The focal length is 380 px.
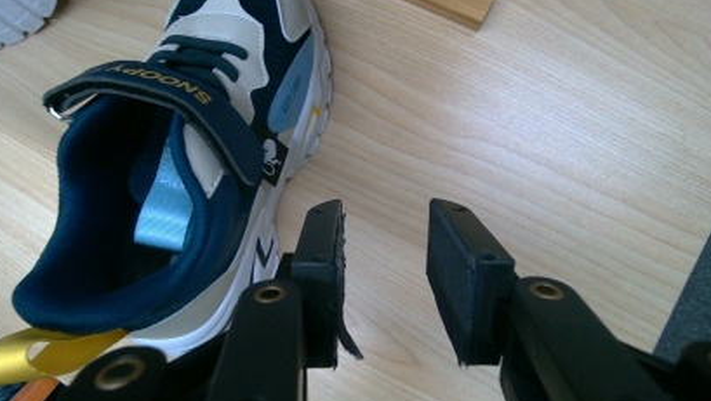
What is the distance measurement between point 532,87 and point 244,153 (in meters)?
0.17

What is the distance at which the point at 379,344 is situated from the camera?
0.687 ft

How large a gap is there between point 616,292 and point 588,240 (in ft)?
0.10

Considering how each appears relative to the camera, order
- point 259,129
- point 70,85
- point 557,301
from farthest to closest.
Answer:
point 259,129 → point 70,85 → point 557,301

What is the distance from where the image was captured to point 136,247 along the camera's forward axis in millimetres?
165

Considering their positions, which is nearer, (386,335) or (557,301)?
(557,301)

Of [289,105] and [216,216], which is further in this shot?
[289,105]

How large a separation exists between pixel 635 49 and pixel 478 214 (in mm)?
130

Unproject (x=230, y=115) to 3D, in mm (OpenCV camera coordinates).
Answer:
(-51, -35, 154)

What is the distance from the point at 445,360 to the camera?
204mm

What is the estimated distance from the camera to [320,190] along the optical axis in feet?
0.73

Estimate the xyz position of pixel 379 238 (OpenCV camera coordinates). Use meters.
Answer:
(0.014, 0.022, 0.216)

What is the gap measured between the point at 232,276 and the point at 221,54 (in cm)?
10.6

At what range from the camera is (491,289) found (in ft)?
0.24

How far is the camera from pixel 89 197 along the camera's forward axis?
15.6 centimetres

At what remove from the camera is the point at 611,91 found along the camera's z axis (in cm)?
21.2

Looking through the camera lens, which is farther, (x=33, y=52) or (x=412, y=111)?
(x=33, y=52)

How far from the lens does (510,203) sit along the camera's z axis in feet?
0.69

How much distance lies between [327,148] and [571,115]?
14.1cm

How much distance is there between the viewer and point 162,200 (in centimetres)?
16.6

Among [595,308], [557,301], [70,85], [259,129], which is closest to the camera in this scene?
[557,301]

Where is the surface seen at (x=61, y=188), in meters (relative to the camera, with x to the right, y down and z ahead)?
(-0.118, -0.005, 0.151)

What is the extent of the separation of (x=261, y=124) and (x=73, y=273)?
3.75 inches
